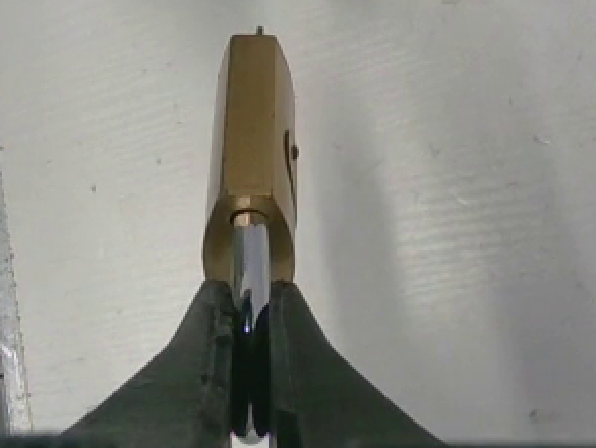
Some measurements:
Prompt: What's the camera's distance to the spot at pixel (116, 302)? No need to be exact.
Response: Roughly 299mm.

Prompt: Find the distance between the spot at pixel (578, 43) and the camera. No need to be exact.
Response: Roughly 270mm.

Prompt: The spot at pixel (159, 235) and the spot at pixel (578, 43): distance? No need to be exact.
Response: Roughly 163mm.

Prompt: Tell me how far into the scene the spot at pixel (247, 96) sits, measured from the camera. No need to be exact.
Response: Roughly 148mm.

